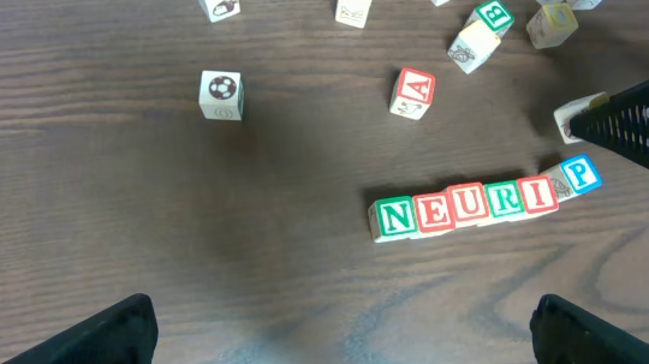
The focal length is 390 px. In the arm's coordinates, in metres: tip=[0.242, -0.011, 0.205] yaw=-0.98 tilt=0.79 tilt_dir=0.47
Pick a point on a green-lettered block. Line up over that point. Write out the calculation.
Green-lettered block: at (392, 210)
Spot straight below the gripper: (304, 314)
Gap right in the picture ≈ 0.062 m
Gap up in the picture ≈ 0.076 m
Picture right, in the arm's axes = (cos(yaw), sin(yaw)) = (cos(-0.98), sin(-0.98)) = (0.557, -0.830)
Picture up, in the arm's axes = (-sin(yaw), cos(yaw)) = (0.830, 0.557)
Move = gap right × picture right + gap up × picture up = 0.062 × (0.557, -0.830) + 0.076 × (0.830, 0.557) = (0.098, -0.009) m
Target = tip + move = (0.242, -0.011) + (0.098, -0.009) = (0.340, -0.020) m
Length of the move = √(0.098² + (-0.009)²) = 0.098 m
Lined up before the move (within 0.02 m)? 0.098 ≥ 0.02, so no
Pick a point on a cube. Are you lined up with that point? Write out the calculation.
Cube: at (221, 90)
Spot straight below the gripper: (304, 314)
Gap right in the picture ≈ -0.074 m
Gap up in the picture ≈ 0.166 m
Picture right, in the arm's axes = (cos(yaw), sin(yaw)) = (cos(-0.98), sin(-0.98)) = (0.557, -0.830)
Picture up, in the arm's axes = (-sin(yaw), cos(yaw)) = (0.830, 0.557)
Move = gap right × picture right + gap up × picture up = -0.074 × (0.557, -0.830) + 0.166 × (0.830, 0.557) = (0.097, 0.154) m
Target = tip + move = (0.242, -0.011) + (0.097, 0.154) = (0.339, 0.143) m
Length of the move = √(0.097² + 0.154²) = 0.182 m
Lined up (within 0.02 m)? 0.182 ≥ 0.02, so no
